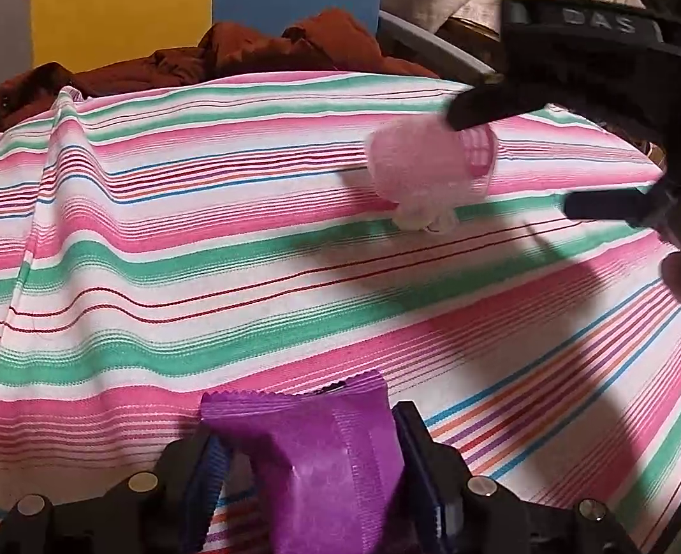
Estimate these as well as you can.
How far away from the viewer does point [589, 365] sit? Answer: About 0.163 meters
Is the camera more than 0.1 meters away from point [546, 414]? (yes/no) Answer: Yes
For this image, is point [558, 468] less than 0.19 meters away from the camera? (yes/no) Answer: Yes
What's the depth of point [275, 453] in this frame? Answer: About 0.083 meters
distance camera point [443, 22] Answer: About 0.781 meters
